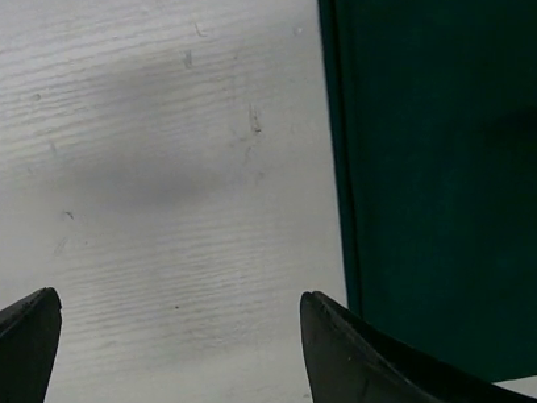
> Is the green drape leftwards compared to the claw?
A. Yes
B. No
B.
> would 30 centimetres of forward travel leave the gripper short of the green drape
A. No
B. Yes
A.
